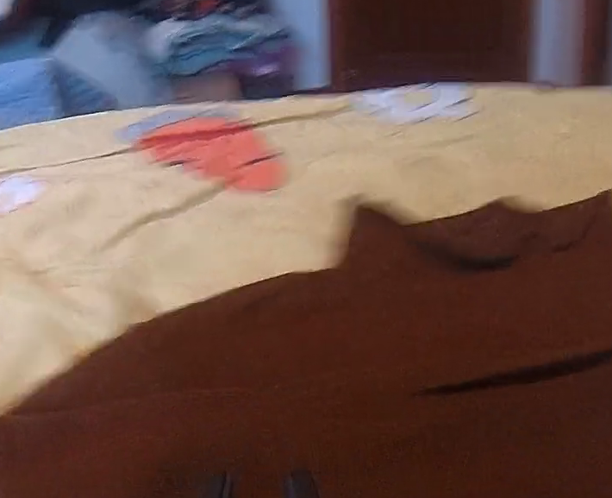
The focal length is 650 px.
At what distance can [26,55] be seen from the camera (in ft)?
5.178

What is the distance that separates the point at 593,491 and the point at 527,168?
27.4cm

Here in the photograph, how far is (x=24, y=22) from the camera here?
1563 mm

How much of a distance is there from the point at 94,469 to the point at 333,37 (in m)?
2.265

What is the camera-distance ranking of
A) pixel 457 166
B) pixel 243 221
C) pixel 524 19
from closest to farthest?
1. pixel 243 221
2. pixel 457 166
3. pixel 524 19

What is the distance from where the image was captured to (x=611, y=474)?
0.581 feet

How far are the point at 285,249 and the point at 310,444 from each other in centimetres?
14.7

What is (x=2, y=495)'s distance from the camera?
17.0 cm

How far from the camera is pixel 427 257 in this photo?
0.962 feet

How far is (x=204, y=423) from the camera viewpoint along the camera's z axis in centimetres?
18.9

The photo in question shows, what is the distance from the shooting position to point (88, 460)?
0.178 metres

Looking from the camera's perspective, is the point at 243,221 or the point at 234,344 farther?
the point at 243,221

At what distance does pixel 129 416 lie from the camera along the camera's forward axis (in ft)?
0.644

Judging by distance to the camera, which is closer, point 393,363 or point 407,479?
point 407,479

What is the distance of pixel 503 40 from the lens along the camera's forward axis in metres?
2.425

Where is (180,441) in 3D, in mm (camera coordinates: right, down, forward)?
(-37, 56, 182)

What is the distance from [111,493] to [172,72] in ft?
5.794

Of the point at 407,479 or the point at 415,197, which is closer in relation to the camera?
the point at 407,479

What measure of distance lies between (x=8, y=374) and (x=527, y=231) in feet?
0.831

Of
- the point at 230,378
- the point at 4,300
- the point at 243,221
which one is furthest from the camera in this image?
the point at 243,221

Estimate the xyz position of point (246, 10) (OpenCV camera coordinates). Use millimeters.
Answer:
(-170, -724, 1852)

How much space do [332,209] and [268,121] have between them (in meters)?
0.167

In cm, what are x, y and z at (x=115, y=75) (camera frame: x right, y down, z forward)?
(-50.7, -48.0, 165.2)
